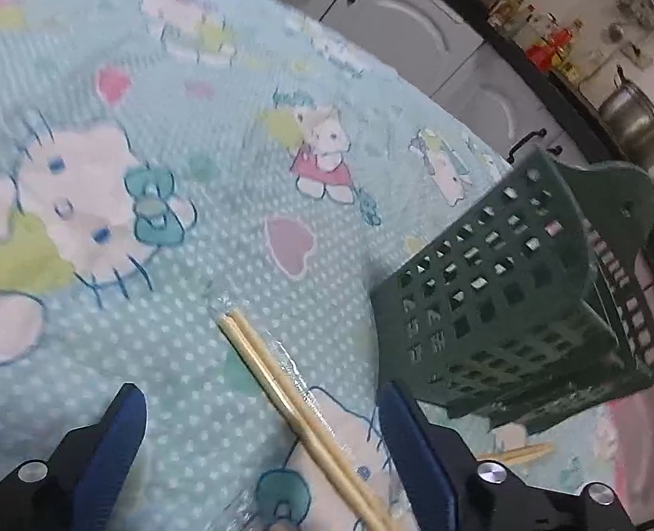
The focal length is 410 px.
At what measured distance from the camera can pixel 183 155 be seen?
0.632ft

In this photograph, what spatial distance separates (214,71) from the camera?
254 mm

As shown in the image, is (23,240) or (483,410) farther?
(483,410)

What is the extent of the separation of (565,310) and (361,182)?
0.18 m

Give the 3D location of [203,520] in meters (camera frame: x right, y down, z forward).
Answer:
(-0.037, 0.083, 0.110)

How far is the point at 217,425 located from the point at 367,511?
7.6 centimetres

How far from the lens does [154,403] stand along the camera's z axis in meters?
0.12

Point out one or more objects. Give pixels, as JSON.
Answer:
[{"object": "steel pot", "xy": [638, 119]}]

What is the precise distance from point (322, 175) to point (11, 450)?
0.22 m

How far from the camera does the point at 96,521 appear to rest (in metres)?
0.06

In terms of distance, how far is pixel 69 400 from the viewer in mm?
104

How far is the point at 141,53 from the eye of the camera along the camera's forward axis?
0.22 m

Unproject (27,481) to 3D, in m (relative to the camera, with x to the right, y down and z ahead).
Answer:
(-0.059, 0.044, 0.058)

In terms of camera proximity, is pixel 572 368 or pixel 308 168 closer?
pixel 572 368

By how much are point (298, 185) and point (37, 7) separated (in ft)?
0.73

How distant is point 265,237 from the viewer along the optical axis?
197 millimetres

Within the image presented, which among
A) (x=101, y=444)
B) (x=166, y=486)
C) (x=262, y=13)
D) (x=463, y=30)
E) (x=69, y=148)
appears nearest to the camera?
(x=101, y=444)

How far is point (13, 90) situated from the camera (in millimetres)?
146
